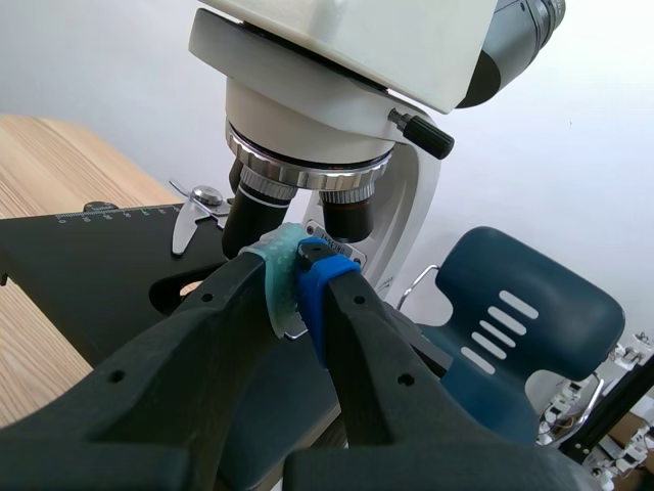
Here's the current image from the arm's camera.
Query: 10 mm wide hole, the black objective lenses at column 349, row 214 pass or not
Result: nope
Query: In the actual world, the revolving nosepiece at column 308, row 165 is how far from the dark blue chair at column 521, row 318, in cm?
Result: approximately 107.3 cm
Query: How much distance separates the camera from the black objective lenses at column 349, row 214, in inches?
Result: approximately 6.4 in
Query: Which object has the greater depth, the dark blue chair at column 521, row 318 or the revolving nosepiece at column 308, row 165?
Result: the dark blue chair
